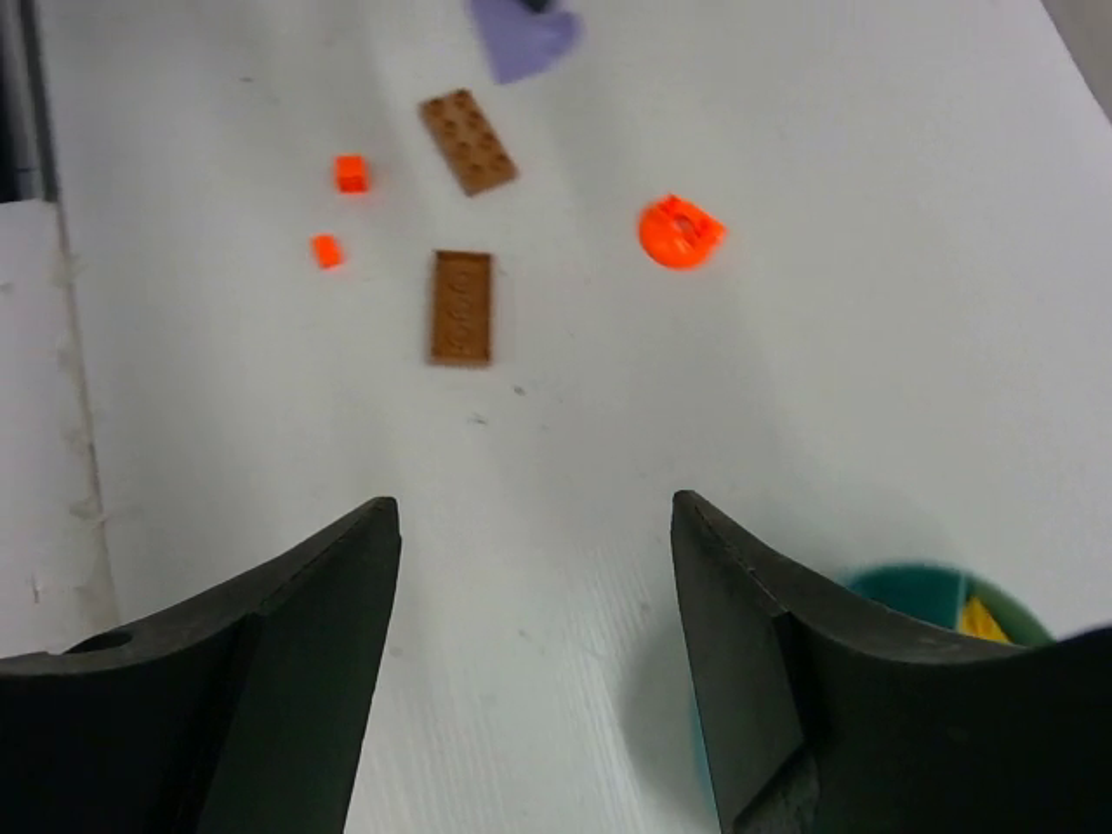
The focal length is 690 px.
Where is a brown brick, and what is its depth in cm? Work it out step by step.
Pixel: (461, 306)
Edges: (432, 307), (491, 309)
Apparent size = √((491 − 432)² + (309 − 307)²) = 59 px
Real size ≈ 3.1 cm
Distance = focal length × real size / apparent size = 690 × 3.1 / 59 = 36.3 cm
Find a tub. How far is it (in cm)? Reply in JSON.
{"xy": [946, 600], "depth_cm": 28.2}
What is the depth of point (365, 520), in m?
0.126
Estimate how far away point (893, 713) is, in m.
0.051
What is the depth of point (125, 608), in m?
0.307
